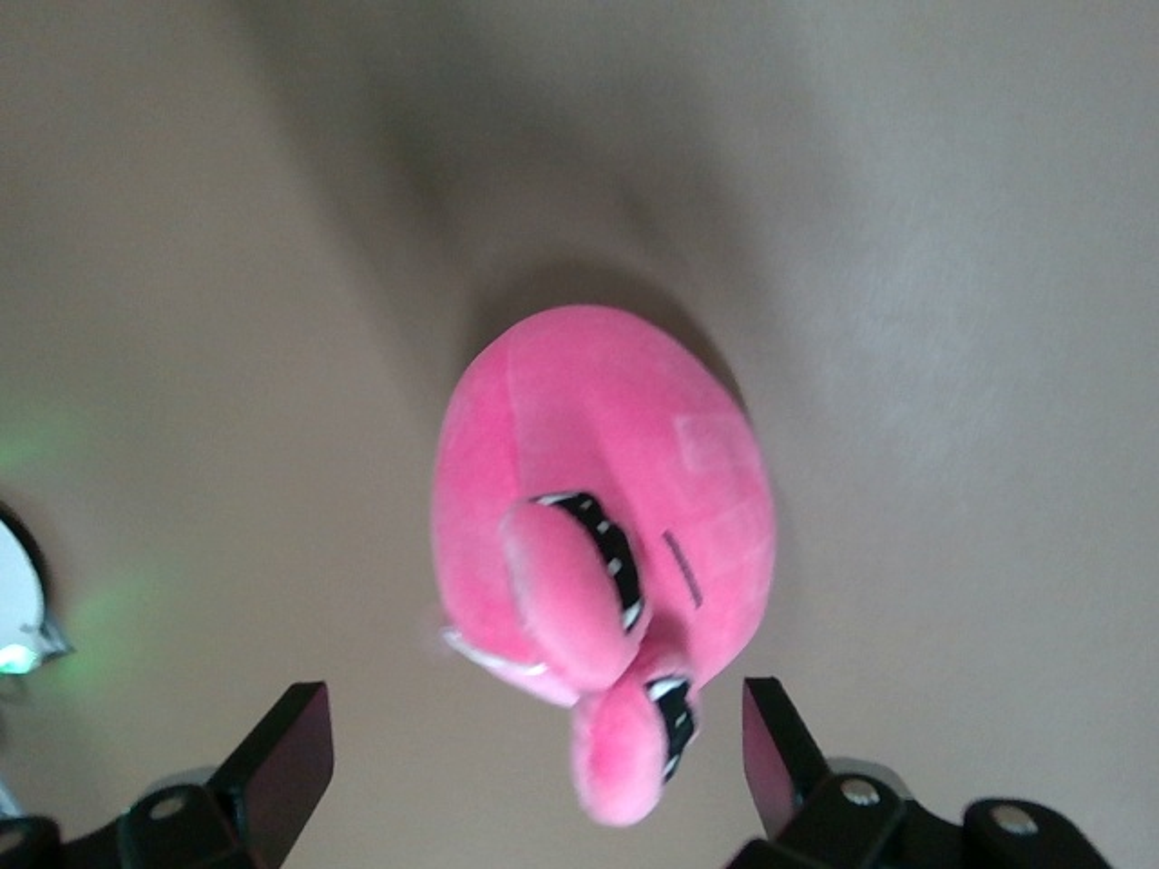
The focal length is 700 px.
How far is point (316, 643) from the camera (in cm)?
49.5
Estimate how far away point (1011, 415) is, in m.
0.33
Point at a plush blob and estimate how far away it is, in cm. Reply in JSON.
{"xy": [602, 515], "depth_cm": 22.9}
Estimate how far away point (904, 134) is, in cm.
30.3
